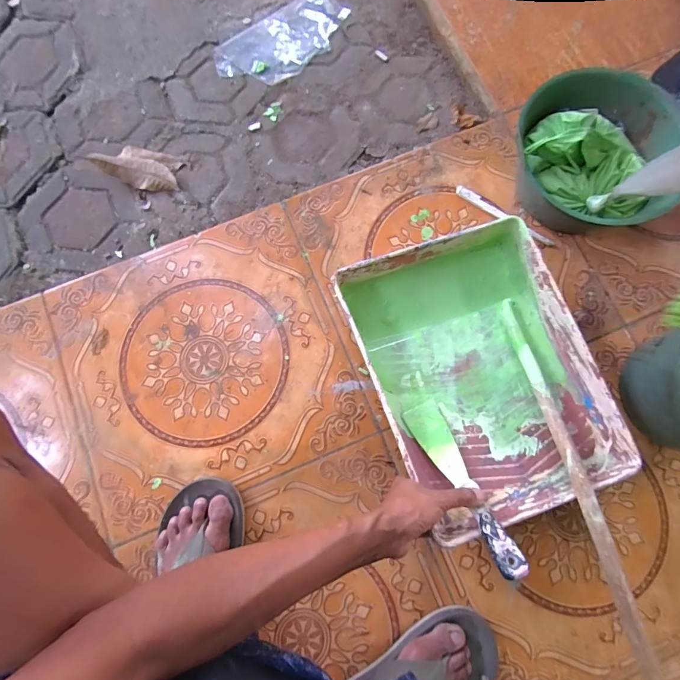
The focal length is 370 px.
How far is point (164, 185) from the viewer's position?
645 mm

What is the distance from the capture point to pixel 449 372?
1.639 feet

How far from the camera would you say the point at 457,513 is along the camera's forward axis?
0.42 m

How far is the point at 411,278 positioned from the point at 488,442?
258 millimetres

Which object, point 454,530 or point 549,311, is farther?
point 549,311

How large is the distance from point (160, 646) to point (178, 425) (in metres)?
0.34

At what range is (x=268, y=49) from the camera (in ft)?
2.34

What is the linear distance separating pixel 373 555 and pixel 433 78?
783 millimetres

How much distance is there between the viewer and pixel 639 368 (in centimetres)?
48.7

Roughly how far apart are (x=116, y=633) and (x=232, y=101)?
2.584 feet

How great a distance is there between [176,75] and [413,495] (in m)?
0.84

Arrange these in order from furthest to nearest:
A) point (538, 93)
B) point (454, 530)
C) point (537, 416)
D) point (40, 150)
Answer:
point (40, 150) → point (538, 93) → point (537, 416) → point (454, 530)

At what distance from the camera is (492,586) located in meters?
0.47

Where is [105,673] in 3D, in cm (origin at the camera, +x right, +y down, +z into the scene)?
(-13.3, 18.9, 20.4)

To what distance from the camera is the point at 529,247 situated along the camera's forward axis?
0.50 meters

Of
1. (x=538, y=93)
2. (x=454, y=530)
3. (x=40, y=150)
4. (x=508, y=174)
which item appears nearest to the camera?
(x=454, y=530)

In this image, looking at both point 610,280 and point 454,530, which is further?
point 610,280

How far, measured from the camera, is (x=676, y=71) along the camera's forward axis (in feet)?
1.94

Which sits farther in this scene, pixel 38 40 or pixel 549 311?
pixel 38 40

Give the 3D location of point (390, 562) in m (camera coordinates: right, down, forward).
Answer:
(0.069, 0.303, 0.487)

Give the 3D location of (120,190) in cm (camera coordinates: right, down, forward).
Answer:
(-38.2, -25.9, 65.0)

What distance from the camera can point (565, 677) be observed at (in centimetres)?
45.3

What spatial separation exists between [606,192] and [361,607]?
2.146 feet
